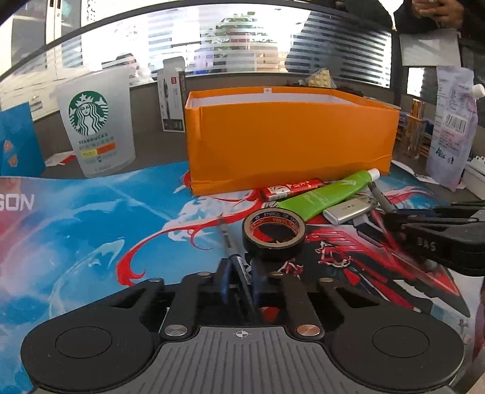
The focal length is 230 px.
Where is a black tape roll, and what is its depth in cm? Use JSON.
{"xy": [274, 233], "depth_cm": 20.6}
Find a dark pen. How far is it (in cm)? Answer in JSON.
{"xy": [226, 235], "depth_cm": 20.8}
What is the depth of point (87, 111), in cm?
26.1
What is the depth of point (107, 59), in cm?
40.9
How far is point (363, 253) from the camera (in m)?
0.180
